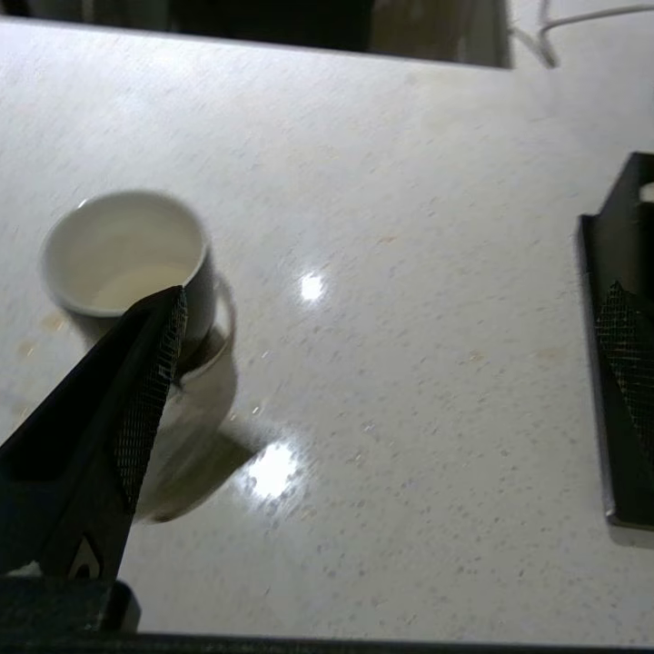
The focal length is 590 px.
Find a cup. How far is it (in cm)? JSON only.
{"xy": [125, 246], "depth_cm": 36.0}
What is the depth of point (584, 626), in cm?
30.5
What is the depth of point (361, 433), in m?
0.362
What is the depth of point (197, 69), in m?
0.561
